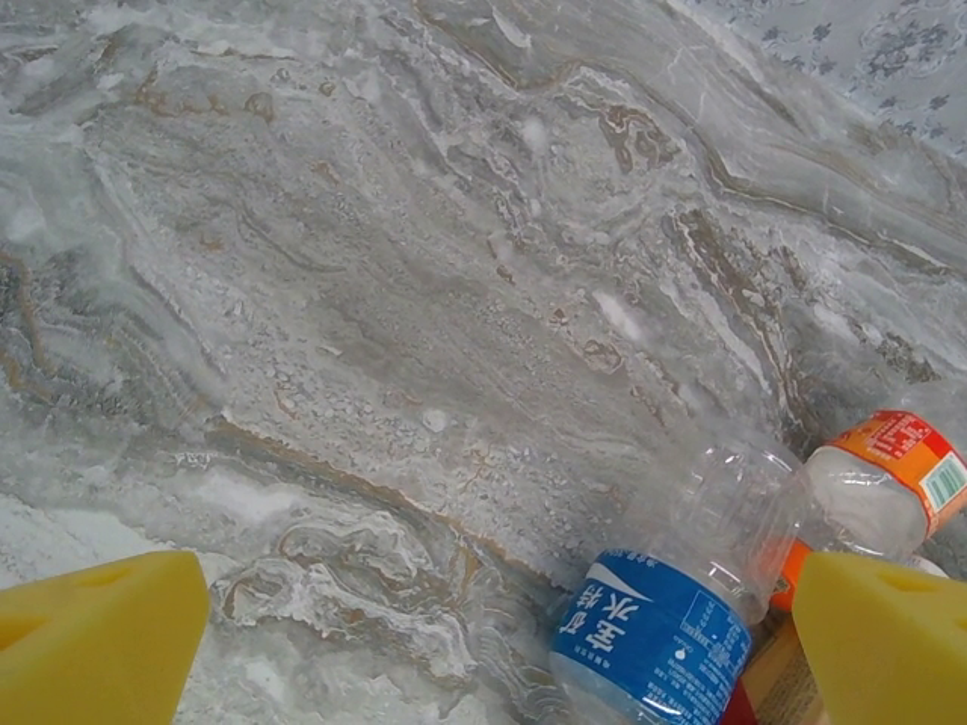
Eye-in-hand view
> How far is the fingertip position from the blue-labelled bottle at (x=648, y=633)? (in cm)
13.5 centimeters
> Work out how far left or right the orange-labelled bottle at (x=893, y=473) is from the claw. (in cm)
Right 18.3 centimeters
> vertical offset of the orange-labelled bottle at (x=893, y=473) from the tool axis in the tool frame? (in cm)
Down 9.1 centimeters
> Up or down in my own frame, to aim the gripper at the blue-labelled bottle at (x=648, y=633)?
Down
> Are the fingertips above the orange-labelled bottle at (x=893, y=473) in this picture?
No
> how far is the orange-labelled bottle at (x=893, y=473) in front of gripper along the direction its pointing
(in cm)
15.6 centimeters
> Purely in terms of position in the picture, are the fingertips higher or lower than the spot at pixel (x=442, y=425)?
Lower
